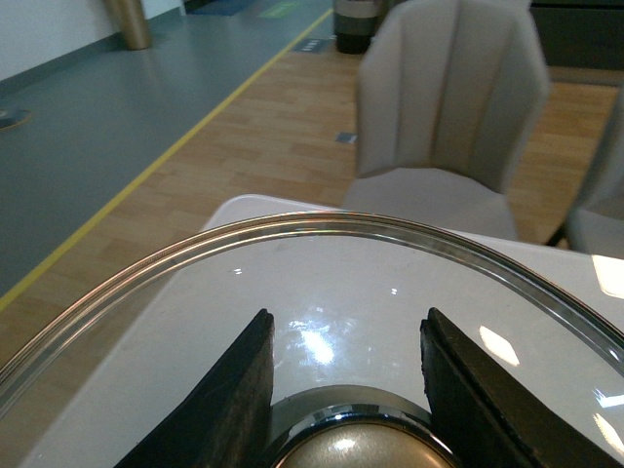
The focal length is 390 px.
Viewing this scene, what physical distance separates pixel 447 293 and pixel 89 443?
14.4 centimetres

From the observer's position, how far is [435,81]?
109.0cm

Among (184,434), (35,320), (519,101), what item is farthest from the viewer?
(35,320)

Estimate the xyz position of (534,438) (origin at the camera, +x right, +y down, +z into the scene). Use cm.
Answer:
(3.5, 3.1, 6.0)

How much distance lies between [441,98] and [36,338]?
1.18 m

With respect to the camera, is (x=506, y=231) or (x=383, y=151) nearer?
(x=506, y=231)

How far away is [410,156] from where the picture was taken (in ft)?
4.04

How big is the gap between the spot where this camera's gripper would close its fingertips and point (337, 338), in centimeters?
4.4

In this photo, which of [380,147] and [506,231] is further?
[380,147]

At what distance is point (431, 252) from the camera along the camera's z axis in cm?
14.9

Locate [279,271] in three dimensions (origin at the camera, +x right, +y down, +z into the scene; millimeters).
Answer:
(-12, 13, 154)

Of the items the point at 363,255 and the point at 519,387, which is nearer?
the point at 519,387

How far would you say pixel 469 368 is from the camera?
74 millimetres

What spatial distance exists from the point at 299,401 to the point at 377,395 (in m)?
0.02

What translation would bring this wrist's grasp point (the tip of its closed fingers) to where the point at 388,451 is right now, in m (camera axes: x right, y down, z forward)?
(0.006, 0.018, -0.030)

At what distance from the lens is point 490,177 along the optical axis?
112.1cm

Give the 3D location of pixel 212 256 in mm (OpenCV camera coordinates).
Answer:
(-39, 7, 154)

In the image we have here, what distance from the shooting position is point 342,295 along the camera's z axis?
0.499 ft

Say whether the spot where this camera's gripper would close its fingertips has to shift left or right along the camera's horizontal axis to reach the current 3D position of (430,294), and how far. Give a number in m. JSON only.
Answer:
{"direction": "right", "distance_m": 0.035}

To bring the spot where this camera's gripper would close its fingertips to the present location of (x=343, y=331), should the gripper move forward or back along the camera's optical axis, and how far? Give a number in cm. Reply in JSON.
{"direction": "forward", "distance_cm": 4.3}

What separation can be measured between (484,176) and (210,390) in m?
1.22

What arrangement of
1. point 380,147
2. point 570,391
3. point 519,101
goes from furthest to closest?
1. point 380,147
2. point 519,101
3. point 570,391

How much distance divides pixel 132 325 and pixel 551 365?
0.492ft

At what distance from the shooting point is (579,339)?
0.13m

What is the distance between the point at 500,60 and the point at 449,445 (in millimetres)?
1134

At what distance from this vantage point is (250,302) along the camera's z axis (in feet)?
0.50

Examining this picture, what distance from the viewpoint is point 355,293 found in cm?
15.0
